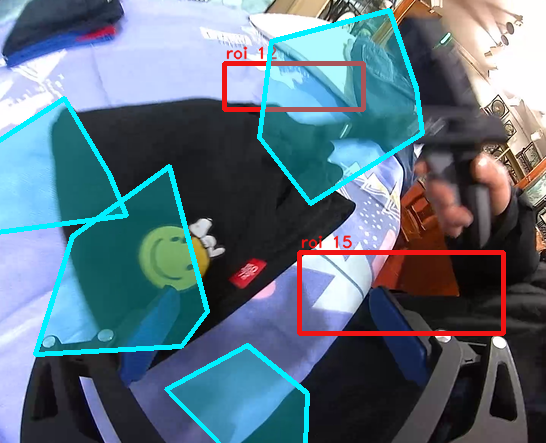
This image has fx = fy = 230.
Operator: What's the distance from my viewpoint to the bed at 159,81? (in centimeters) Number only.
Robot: 26
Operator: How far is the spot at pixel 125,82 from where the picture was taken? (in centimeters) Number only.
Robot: 23
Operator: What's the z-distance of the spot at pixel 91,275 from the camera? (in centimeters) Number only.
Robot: 11
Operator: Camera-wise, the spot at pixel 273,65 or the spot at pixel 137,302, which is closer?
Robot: spot at pixel 137,302
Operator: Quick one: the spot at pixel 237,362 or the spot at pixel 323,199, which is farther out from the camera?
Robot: spot at pixel 323,199
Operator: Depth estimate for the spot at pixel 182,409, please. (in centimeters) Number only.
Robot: 9
